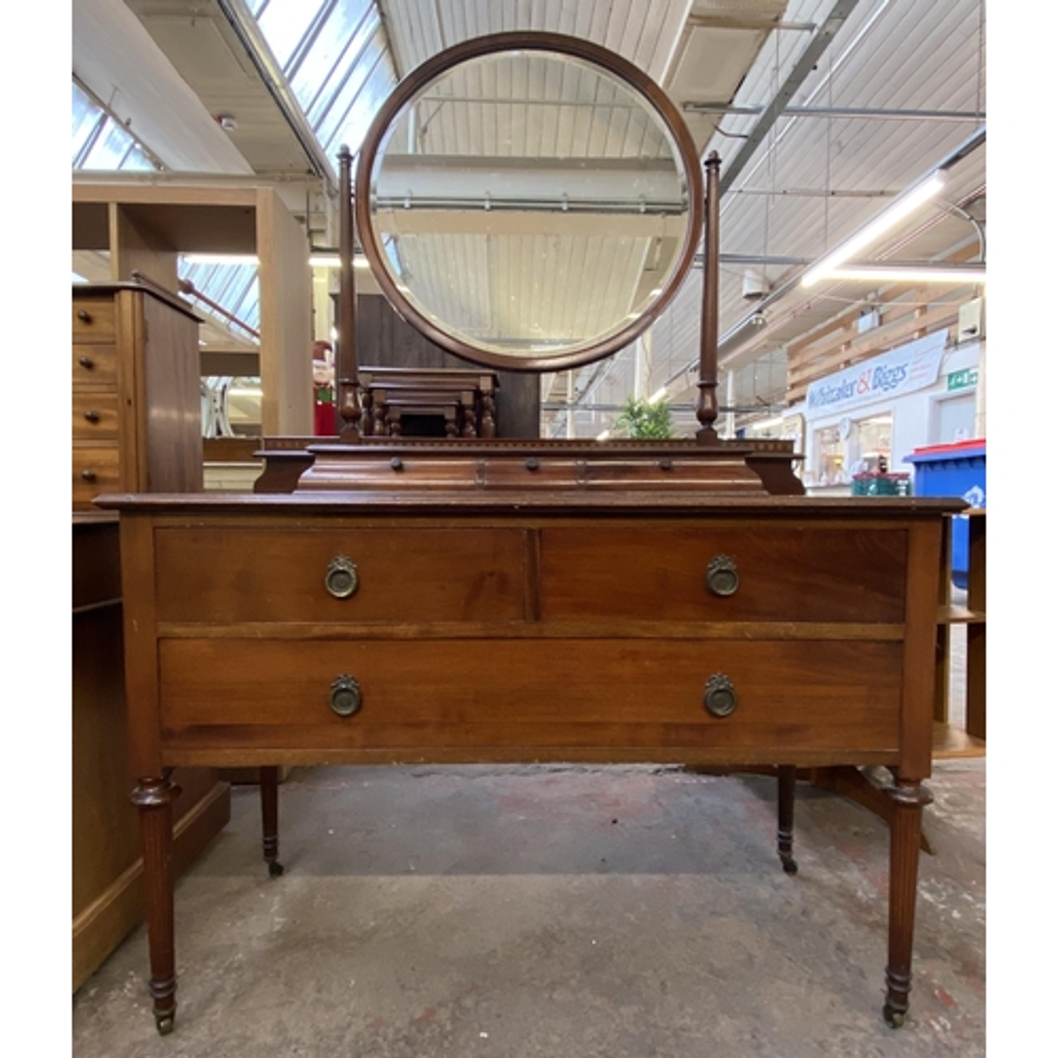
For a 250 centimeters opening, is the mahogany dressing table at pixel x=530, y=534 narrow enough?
yes

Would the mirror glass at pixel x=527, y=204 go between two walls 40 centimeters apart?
no

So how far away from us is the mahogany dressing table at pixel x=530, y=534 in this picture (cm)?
83.4 centimeters

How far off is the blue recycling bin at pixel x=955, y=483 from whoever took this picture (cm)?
351.0 centimeters

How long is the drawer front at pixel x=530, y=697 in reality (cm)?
92.6 centimeters

